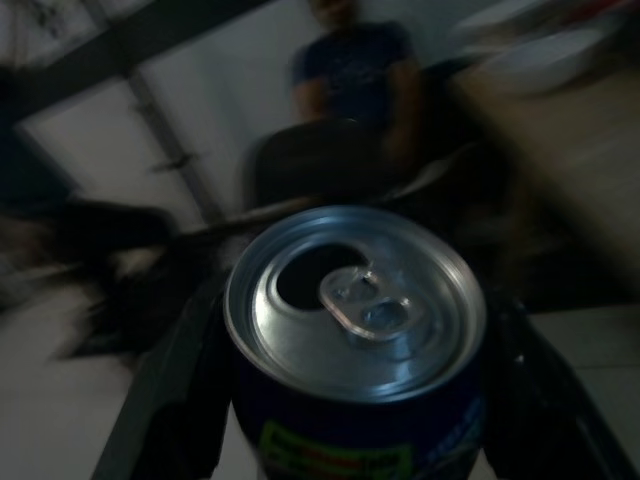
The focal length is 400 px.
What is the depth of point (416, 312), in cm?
7.2
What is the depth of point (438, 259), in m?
0.082
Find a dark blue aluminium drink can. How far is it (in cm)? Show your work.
Pixel: (356, 314)
Opposite edges: (234, 343), (480, 343)
Size in the image = 480 - 234 = 246 px
True size ≈ 4.2 cm
Distance = focal length · true size / size in the image = 400 · 4.2 / 246 = 6.8 cm
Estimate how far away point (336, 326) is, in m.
0.071
